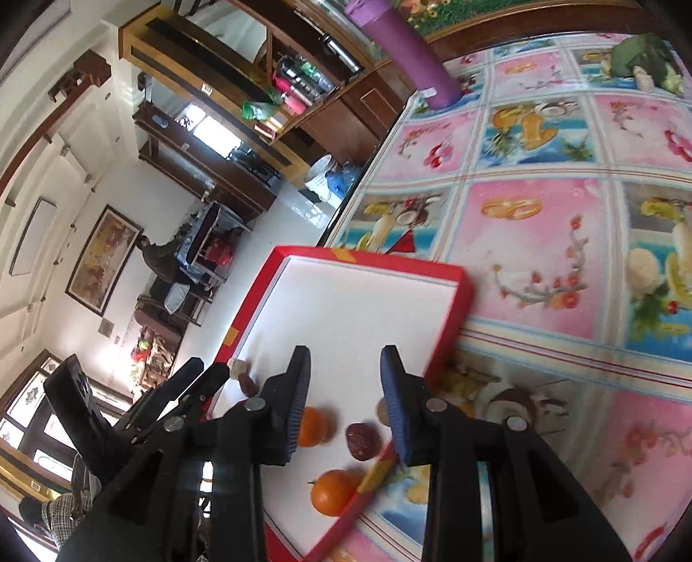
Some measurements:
Depth of the surface at column 327, row 493 from the viewer?
Answer: 0.13 m
In this image, which is closer: the surface at column 348, row 161 or the surface at column 213, row 313?
Answer: The surface at column 348, row 161
In this image, is the surface at column 310, row 147 over 0.9 m away from the camera?
Answer: Yes
what depth is the surface at column 131, row 219 at
Answer: 3.58 m
Depth of the surface at column 501, row 267 from the viewer?
Answer: 0.17 m
Estimate the distance from the camera to the surface at column 155, row 410.
Answer: 0.18 m
I want to know how far the surface at column 310, row 147 is from the surface at column 155, row 410.
Answer: 2.13 m
The surface at column 501, row 267 from the surface at column 348, row 161, distance?
Answer: 1.66 m
